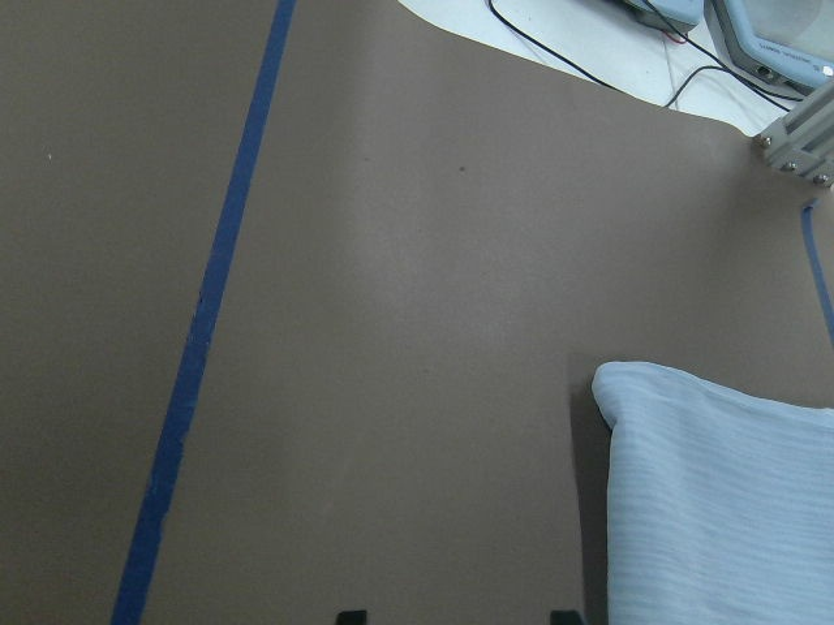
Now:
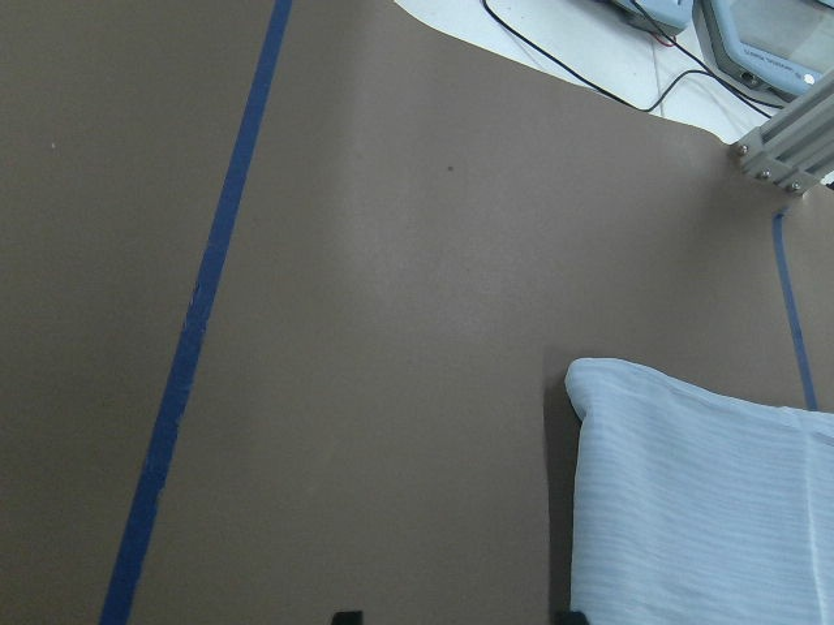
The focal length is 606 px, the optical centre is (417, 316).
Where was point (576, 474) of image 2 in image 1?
[608, 486]
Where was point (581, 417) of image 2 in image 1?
[611, 425]
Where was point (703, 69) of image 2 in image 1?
[717, 65]
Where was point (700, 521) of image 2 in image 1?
[743, 533]
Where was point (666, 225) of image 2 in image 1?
[690, 222]
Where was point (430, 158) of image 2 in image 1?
[441, 159]
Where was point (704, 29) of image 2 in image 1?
[716, 25]
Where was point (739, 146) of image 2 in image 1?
[762, 138]
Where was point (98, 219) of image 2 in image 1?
[97, 230]
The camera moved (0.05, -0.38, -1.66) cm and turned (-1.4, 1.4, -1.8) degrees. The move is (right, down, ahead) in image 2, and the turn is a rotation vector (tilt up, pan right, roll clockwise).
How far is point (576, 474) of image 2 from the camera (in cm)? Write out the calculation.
Same point in image 1: (608, 486)
Lens distortion: small
With the camera's turn undone = (608, 486) rotated by (1.4, -1.4, 1.8) degrees = (586, 475)
Parallax in x = 586 − 576 = 10 px
Pixels from centre = 586 − 417 = 169 px
Depth = (focal length × move right − pixels from centre × move ahead) ÷ parallax = (606 × 0.05 − 169 × (-1.66)) ÷ 10 = (30.3 − (-280.54)) ÷ 10 = 310.84 ÷ 10 = 31.1 cm
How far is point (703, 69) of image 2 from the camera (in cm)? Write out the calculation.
Same point in image 1: (717, 65)
Lens distortion: small
With the camera's turn undone = (717, 65) rotated by (1.4, -1.4, 1.8) degrees = (710, 60)
Parallax in y = 60 − 69 = -9 px, too small to triangulate
Estimated depth ≈ 73.1 cm
